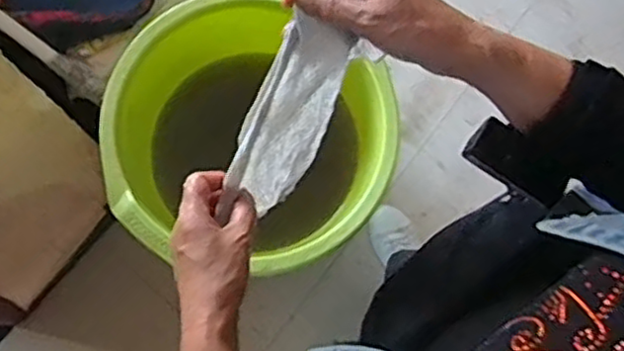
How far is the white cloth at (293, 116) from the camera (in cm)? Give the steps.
Edge pixels: (327, 23), (221, 224)
True size: about 17.2 cm
Apparent size = sqrt((327 - 221)^2 + (224 - 23)^2) = 227 px
Focal length: about 690 px
Depth = focal length * true size / apparent size = 690 * 17.2 / 227 = 52.3 cm
